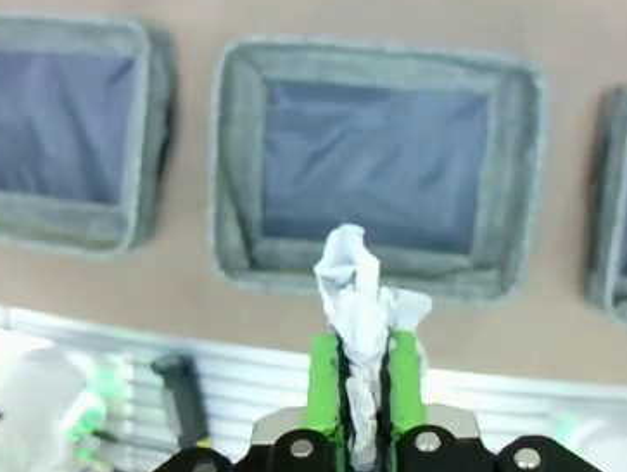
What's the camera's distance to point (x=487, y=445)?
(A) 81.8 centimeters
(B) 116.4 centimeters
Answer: (A) 81.8 centimeters
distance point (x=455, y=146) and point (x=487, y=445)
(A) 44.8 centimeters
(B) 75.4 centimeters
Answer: (A) 44.8 centimeters
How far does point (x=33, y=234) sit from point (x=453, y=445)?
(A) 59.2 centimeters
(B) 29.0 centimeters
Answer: (A) 59.2 centimeters
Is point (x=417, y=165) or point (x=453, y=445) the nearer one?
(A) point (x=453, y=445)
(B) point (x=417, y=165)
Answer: (A) point (x=453, y=445)
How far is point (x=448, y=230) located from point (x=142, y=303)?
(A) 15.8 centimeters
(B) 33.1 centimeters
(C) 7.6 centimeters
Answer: (B) 33.1 centimeters
